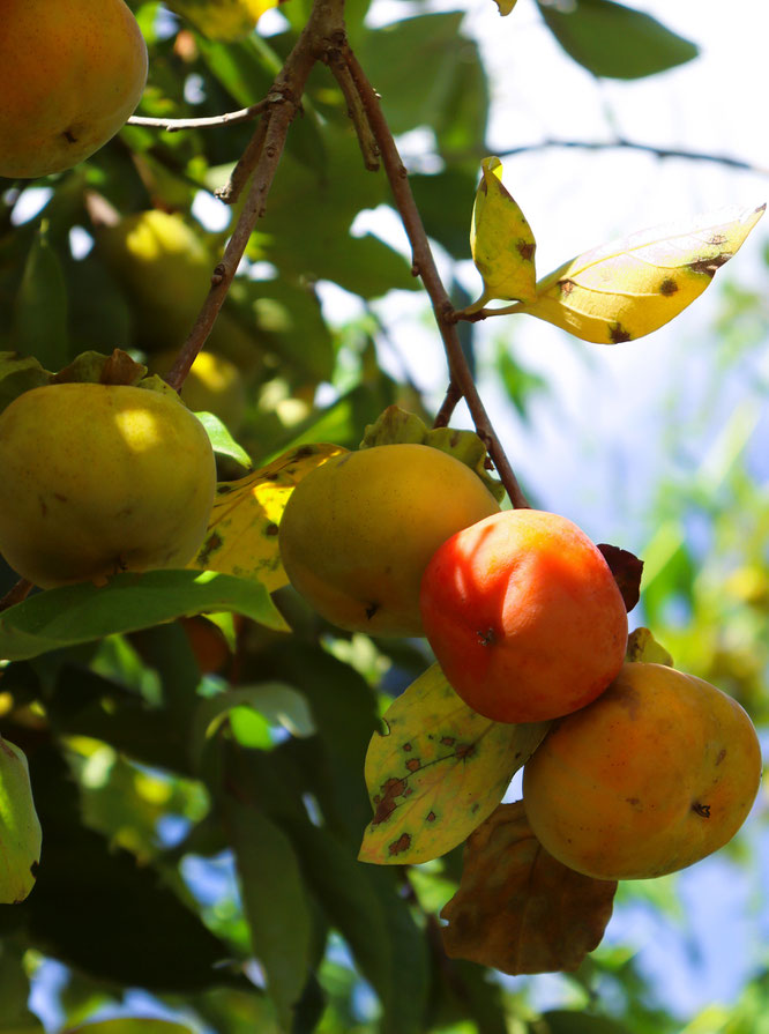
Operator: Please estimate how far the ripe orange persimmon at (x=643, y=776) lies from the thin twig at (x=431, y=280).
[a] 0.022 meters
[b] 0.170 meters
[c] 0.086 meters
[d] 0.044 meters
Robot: b
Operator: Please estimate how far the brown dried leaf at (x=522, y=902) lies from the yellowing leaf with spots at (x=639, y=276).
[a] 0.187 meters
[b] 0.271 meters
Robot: a
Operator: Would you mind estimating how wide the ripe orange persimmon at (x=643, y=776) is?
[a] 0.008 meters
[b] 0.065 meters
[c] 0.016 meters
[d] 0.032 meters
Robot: b
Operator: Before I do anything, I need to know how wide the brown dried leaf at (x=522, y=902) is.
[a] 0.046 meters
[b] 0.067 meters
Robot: a
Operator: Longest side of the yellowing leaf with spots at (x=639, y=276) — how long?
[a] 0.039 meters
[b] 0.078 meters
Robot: b
